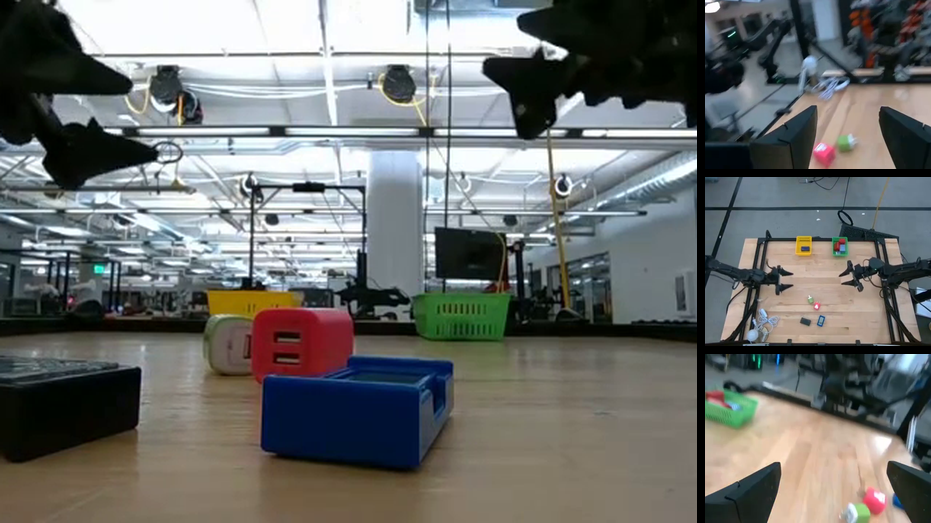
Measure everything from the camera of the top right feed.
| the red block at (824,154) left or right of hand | left |
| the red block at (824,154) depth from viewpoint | 321 mm |
